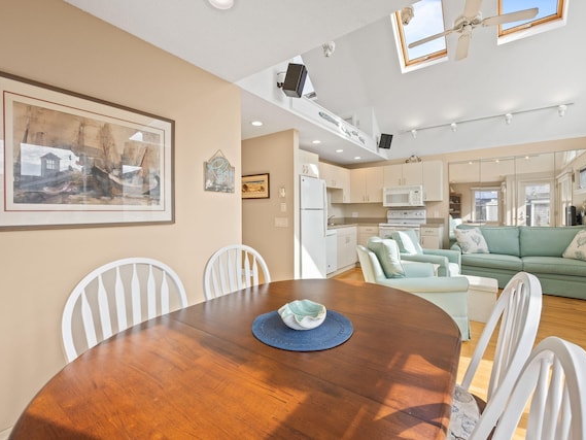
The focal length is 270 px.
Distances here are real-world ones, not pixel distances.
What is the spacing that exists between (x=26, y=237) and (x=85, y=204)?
31 cm

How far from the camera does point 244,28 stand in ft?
5.62

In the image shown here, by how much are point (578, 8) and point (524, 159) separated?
203 centimetres

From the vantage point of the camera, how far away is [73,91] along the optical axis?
1.55 metres

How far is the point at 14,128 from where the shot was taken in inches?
53.5

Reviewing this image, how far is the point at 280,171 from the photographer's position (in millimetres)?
3670

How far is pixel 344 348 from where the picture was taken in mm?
872

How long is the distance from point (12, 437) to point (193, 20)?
1.98m

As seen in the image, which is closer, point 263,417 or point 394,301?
point 263,417

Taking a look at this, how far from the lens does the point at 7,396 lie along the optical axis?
1.35 m

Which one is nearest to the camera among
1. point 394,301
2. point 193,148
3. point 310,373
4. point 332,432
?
point 332,432

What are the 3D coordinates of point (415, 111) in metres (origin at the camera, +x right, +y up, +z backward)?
(2.09, 1.85, -4.63)

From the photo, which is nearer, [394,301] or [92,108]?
[394,301]

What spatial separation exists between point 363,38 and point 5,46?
3882 millimetres

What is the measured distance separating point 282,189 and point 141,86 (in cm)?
206

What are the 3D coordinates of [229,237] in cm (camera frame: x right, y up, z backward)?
(-58, -16, -249)

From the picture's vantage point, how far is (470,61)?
3.72m

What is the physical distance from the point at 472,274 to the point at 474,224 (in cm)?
111

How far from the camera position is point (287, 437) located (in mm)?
528

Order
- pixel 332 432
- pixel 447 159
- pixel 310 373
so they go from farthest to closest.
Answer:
pixel 447 159, pixel 310 373, pixel 332 432

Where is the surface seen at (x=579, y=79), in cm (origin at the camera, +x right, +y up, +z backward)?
(374, 183, -354)

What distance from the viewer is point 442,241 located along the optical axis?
5.07 meters

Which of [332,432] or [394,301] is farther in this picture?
[394,301]
